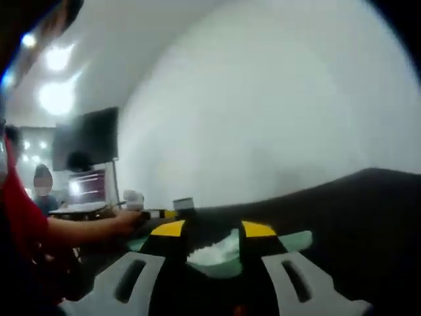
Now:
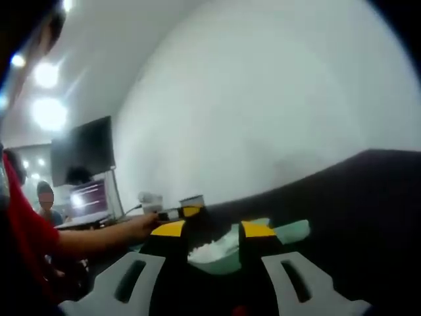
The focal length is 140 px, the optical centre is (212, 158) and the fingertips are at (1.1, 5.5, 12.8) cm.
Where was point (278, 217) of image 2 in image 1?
[280, 226]
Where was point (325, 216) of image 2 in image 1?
[328, 228]
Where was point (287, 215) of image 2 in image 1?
[289, 225]
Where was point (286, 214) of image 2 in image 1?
[288, 223]
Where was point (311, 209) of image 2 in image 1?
[313, 220]
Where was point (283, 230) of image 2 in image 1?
[286, 239]
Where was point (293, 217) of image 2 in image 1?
[295, 227]
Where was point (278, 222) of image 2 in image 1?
[281, 232]
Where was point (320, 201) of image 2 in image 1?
[322, 213]
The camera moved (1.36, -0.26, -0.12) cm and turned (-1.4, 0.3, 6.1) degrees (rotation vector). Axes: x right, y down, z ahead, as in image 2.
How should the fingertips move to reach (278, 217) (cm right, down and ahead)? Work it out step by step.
Match in image 1: (280, 226)
Lens distortion: too large to triangulate
Estimated depth ≈ 25.5 cm
Right of the camera ≈ 14.1 cm
Down from the camera ≈ 12.6 cm
From the fingertips = (right, down, depth) - fingertips = (14.1, 12.6, 25.5) - (1.1, 5.5, 12.8) = (13.0, 7.1, 12.7) cm
Would the fingertips close on that exact spot? no
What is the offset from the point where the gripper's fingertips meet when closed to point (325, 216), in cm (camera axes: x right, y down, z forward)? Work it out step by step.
Match in image 1: (328, 228)
Lens distortion: too large to triangulate
Estimated depth ≈ 15.2 cm
Right of the camera ≈ 18.0 cm
Down from the camera ≈ 9.1 cm
From the fingertips = (right, down, depth) - fingertips = (18.0, 9.1, 15.2) - (1.1, 5.5, 12.8) = (16.9, 3.6, 2.4) cm
Would the fingertips close on that exact spot? no
